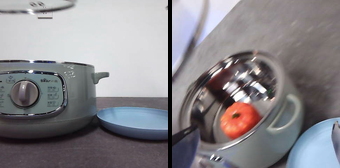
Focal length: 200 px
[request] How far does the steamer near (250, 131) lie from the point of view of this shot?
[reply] Somewhere near 31.3 cm.
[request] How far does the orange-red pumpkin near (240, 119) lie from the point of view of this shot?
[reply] Somewhere near 38.3 cm.
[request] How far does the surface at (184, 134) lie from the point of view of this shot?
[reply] Somewhere near 10.9 cm.
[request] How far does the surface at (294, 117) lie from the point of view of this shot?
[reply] Somewhere near 30.4 cm.
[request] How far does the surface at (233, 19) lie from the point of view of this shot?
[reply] Somewhere near 91.8 cm.
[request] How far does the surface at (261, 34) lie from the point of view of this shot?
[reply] Somewhere near 72.5 cm.
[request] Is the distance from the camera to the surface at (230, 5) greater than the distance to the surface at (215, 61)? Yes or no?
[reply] yes
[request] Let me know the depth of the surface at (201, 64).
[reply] About 79.7 cm from the camera.
